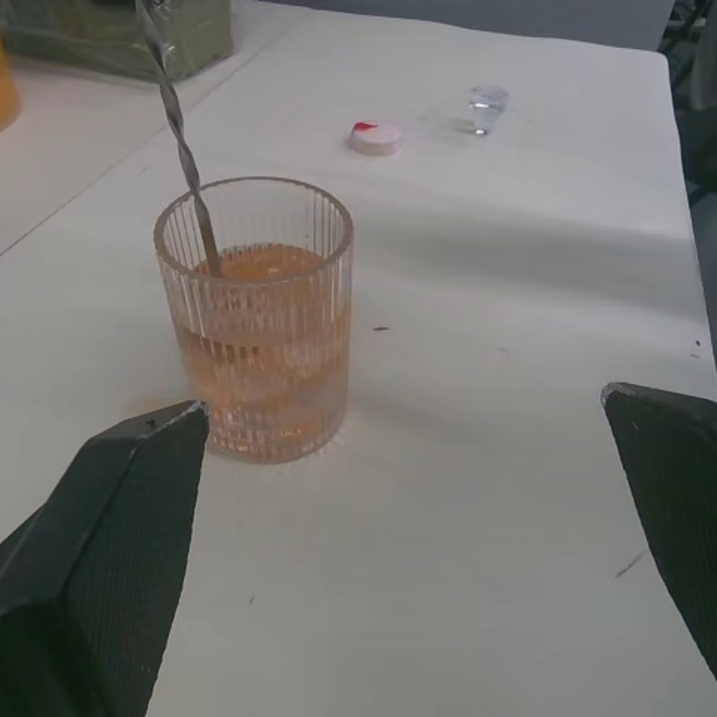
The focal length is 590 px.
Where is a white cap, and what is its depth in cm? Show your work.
Location: (372, 138)
Edge pixels: (351, 135), (400, 141)
Span in pixels = sqrt((400 - 351)**2 + (141 - 135)**2) = 49 px
Actual span ~ 3.6 cm
Depth = focal length * actual span / span in pixels = 590 * 3.6 / 49 = 43.3 cm
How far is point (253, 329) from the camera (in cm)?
19.3
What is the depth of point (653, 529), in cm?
8.7
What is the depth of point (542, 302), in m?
0.323
